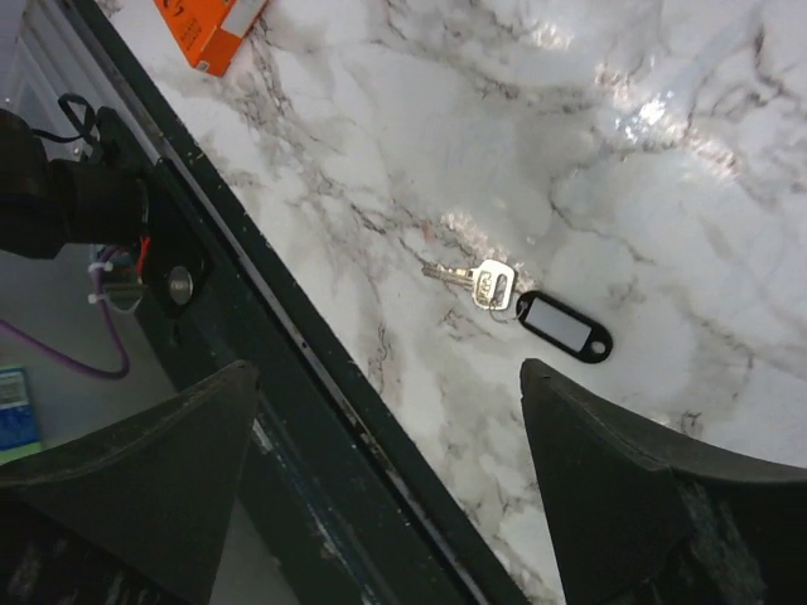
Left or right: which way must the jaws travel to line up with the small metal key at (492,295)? right
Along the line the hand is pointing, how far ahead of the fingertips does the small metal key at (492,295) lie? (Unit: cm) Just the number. 8.5
